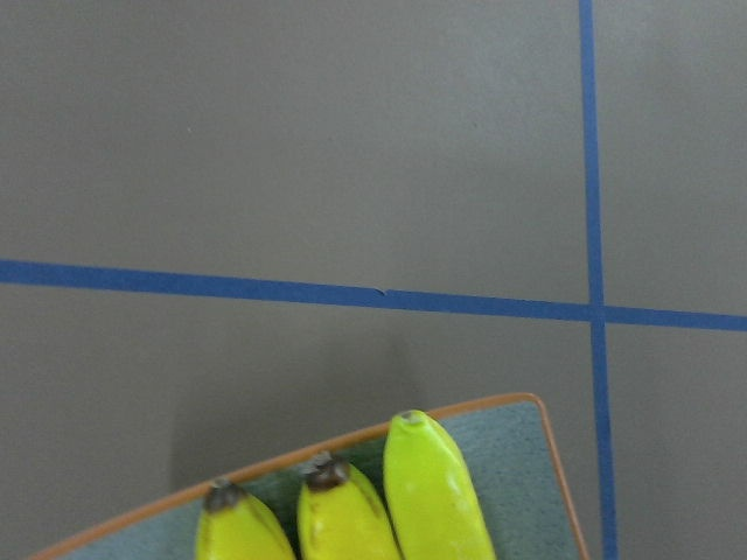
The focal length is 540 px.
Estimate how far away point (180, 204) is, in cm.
26.6
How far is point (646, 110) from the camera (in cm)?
36.1
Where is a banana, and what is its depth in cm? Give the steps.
Location: (428, 490)
Edges: (389, 505), (471, 479)
Size in pixels = sqrt((471 - 389)**2 + (505 - 479)**2) = 86 px
Physical size ~ 3.3 cm
Distance from the camera = focal length * physical size / size in pixels = 540 * 3.3 / 86 = 20.7 cm
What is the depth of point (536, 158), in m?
0.329
